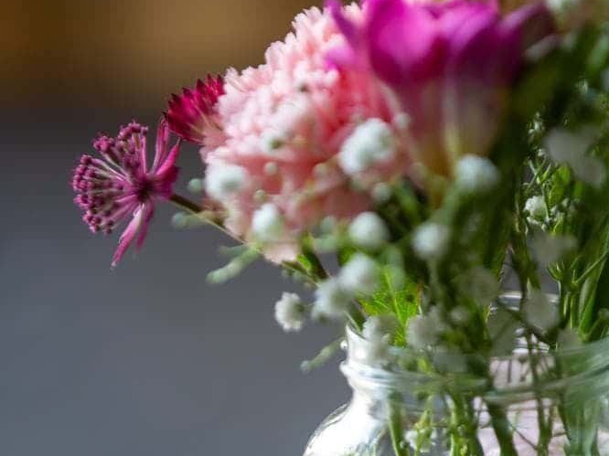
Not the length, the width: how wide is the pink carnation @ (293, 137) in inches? 2.1
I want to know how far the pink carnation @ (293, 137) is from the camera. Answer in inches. 20.6
